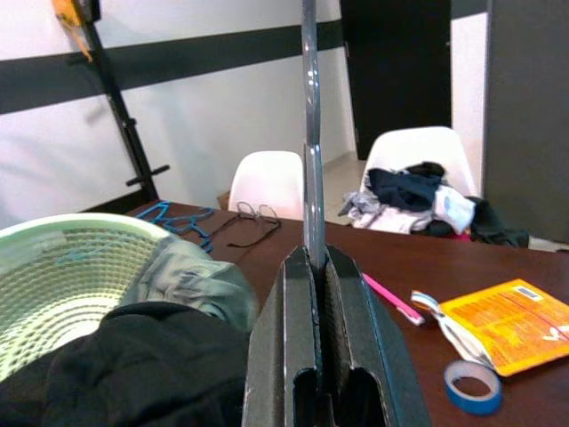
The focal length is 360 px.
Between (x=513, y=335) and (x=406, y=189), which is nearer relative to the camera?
(x=513, y=335)

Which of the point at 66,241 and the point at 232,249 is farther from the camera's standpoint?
the point at 232,249

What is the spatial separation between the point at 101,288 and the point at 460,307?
0.481m

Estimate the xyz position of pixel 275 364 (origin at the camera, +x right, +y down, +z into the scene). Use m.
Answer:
(0.000, 0.030, 0.068)

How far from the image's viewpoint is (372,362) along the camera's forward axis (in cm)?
6.5

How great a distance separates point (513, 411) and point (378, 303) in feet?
1.097

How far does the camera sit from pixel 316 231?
0.332 feet

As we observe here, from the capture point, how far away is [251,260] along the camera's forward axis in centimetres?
67.6

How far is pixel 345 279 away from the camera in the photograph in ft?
0.276

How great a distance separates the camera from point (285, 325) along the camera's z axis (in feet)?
0.242

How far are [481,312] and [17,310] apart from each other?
578 mm

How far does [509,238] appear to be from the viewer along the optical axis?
956 mm

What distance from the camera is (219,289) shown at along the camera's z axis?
1.457ft

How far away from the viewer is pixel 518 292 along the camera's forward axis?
1.440 feet

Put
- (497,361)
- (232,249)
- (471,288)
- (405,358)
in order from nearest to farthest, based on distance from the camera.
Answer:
(405,358) < (497,361) < (471,288) < (232,249)

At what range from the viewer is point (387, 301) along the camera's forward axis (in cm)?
48.5

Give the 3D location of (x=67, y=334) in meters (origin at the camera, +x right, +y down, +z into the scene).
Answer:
(-0.283, 0.172, 0.489)

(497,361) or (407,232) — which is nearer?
(497,361)

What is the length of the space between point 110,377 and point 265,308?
0.741 feet

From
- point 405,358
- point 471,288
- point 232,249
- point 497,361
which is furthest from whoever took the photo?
point 232,249

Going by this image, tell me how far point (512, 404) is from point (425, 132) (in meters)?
0.911

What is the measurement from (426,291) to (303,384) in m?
0.475

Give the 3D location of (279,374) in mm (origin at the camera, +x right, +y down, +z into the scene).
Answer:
(0, 30, 65)
